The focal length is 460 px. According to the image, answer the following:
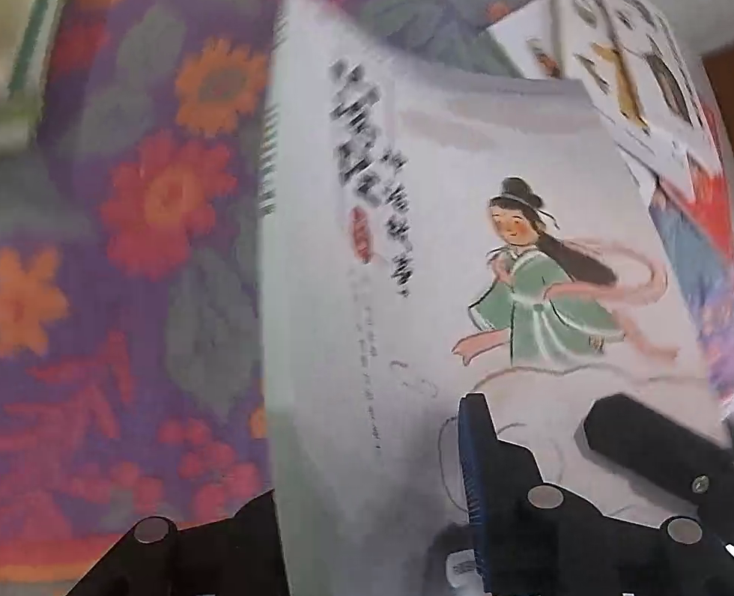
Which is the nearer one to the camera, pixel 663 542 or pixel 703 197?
pixel 663 542

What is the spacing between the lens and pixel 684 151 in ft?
1.013

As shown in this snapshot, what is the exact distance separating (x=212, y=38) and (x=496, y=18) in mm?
175

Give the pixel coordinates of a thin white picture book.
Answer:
[421, 256]

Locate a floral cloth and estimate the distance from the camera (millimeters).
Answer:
(46, 271), 118 millimeters

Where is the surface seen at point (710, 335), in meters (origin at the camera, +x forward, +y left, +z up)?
(0.306, -0.286, -0.034)

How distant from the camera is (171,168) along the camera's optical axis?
0.142 meters

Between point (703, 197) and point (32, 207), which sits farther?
point (703, 197)

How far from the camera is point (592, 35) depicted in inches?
11.11

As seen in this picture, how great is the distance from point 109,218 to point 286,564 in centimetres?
11.5

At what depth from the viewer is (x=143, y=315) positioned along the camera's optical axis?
13.2cm

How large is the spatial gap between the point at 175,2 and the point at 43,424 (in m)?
0.161

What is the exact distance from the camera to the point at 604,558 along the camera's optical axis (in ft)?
0.192

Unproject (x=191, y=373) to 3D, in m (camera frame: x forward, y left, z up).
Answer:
(0.136, 0.056, -0.024)

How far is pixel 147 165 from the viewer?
0.138 metres

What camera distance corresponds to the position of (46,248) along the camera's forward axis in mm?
118

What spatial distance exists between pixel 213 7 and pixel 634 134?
288mm

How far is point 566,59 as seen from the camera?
0.255 metres

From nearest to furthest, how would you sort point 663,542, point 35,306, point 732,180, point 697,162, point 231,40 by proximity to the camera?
1. point 663,542
2. point 35,306
3. point 231,40
4. point 697,162
5. point 732,180
